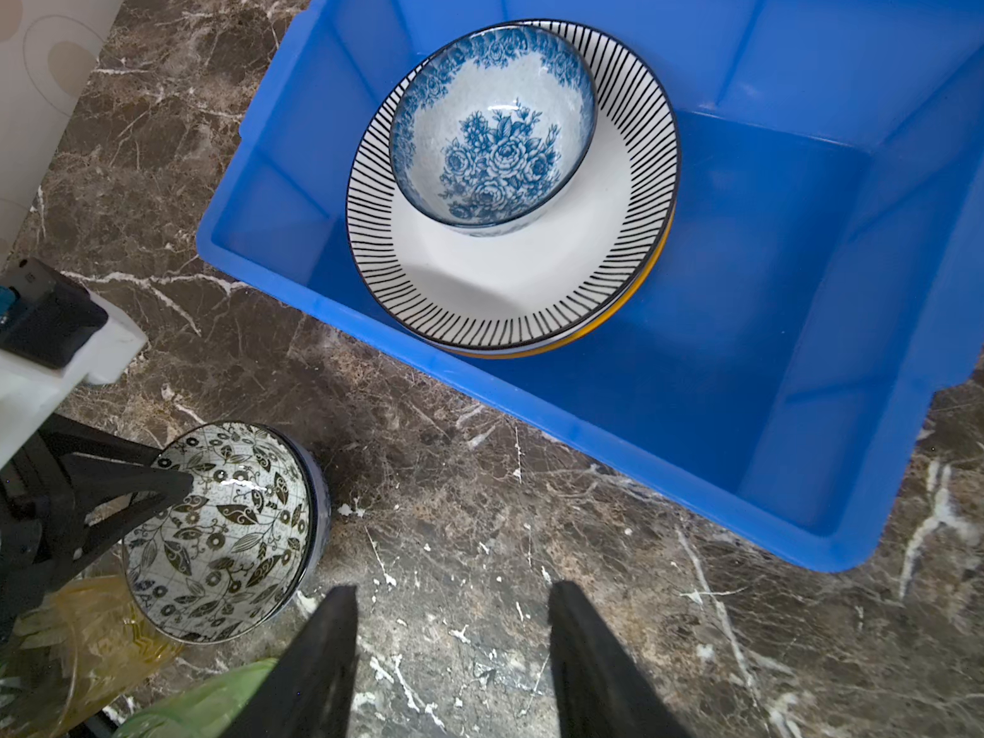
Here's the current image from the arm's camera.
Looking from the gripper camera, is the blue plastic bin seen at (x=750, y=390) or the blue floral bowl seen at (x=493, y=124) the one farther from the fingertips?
the blue floral bowl
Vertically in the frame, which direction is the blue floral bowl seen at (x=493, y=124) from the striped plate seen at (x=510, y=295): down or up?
up
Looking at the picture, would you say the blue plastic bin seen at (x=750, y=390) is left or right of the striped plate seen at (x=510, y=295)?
right
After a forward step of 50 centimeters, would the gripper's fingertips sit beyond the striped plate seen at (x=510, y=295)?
yep
